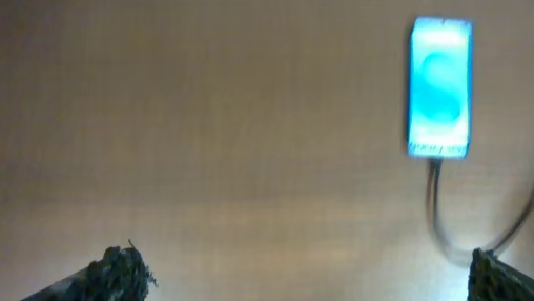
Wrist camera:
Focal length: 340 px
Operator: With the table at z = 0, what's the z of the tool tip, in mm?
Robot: 307
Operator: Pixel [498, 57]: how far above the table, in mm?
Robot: 0
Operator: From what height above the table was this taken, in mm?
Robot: 404
